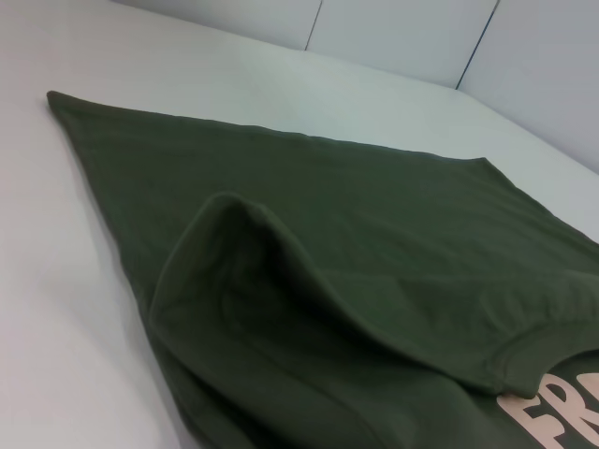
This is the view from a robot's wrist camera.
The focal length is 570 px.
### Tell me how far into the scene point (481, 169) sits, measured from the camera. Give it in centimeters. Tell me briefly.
Around 71.0 centimetres.

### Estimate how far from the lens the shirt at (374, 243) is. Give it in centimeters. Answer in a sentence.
The depth is 43.2 centimetres.

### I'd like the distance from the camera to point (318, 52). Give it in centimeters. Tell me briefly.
About 101.3 centimetres.

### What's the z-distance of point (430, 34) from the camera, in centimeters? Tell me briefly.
Maybe 110.0 centimetres.

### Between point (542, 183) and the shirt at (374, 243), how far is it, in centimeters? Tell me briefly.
~43.5 centimetres

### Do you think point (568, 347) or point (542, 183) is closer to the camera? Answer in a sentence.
It looks like point (568, 347) is nearer.

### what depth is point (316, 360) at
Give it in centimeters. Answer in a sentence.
I'd estimate 28.5 centimetres.

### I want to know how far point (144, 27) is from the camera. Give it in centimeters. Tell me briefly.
Depth: 76.7 centimetres.

